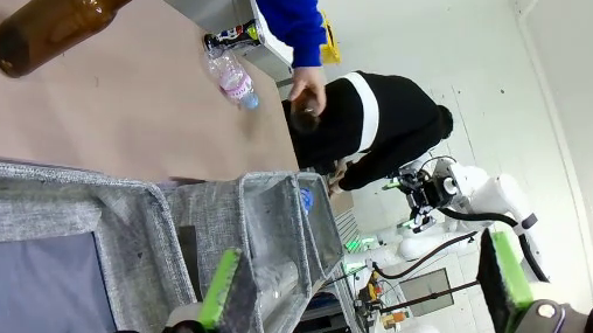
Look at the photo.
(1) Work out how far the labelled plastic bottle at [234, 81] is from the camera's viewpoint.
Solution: 77.9 centimeters
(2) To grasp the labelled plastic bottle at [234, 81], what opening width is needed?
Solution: 6.1 centimeters
